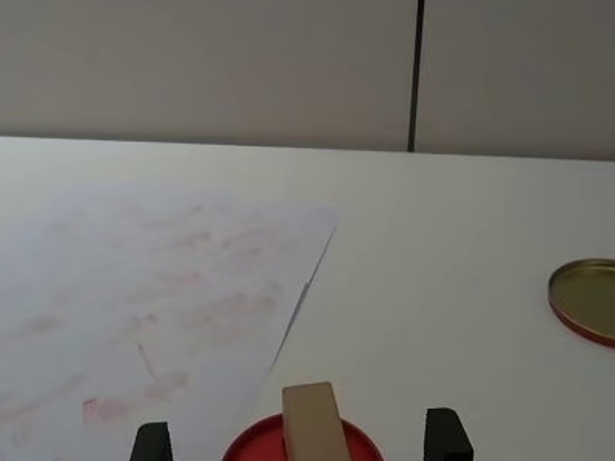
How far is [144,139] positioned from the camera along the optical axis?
51.5 centimetres

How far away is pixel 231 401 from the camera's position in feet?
0.915

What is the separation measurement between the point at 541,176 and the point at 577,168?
3.1 centimetres

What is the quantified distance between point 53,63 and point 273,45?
186mm

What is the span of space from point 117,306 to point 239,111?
0.217 m

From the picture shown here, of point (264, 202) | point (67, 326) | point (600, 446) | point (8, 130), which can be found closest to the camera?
point (600, 446)

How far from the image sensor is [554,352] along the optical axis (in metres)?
0.298

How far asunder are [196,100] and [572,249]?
0.301m

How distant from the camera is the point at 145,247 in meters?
0.368

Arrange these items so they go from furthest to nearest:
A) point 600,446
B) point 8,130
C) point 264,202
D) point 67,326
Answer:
point 8,130 → point 264,202 → point 67,326 → point 600,446

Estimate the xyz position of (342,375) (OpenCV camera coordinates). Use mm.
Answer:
(17, 71, 291)

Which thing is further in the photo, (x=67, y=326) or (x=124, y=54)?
(x=124, y=54)

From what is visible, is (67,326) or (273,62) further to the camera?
(273,62)

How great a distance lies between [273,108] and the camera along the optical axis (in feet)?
1.588

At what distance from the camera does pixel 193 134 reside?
0.505 meters

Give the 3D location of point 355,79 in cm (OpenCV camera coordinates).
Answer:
(3.5, -11.2, 46.4)

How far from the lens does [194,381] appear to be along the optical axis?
0.943 ft

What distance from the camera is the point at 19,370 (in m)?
0.291

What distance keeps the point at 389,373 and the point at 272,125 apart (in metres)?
0.261

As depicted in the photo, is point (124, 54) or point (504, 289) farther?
point (124, 54)

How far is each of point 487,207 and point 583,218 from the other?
59 millimetres

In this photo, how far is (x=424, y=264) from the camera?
13.92 inches

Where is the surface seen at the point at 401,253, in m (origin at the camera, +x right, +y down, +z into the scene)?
(0.055, 0.014, 0.362)
